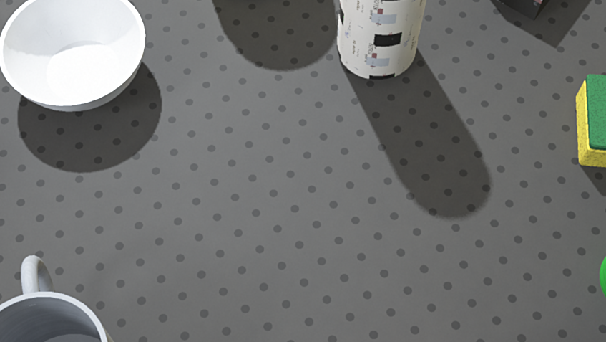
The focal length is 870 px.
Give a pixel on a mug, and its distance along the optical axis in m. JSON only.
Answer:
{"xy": [42, 319], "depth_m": 0.541}

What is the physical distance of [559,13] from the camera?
698mm

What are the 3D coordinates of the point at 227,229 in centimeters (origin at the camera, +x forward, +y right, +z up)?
(61.4, -5.3, -4.1)

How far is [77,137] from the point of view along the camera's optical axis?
0.647 m

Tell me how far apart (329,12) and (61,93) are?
21.9 centimetres

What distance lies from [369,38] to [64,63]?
0.238 metres

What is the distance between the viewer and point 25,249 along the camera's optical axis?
23.89 inches

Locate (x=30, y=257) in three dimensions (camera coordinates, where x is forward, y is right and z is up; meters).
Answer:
(0.536, -0.168, -0.053)

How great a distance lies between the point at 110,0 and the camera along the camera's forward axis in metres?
0.660

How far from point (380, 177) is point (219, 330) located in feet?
0.523

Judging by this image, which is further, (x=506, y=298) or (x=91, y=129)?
(x=91, y=129)

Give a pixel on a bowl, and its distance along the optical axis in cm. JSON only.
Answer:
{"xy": [72, 48], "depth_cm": 67.7}

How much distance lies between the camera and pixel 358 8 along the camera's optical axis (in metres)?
0.595

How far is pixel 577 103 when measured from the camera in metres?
0.656

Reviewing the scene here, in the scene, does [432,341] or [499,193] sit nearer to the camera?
[432,341]

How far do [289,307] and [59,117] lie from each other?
0.748 ft

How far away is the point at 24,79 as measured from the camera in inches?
25.43

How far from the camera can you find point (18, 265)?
0.601 metres
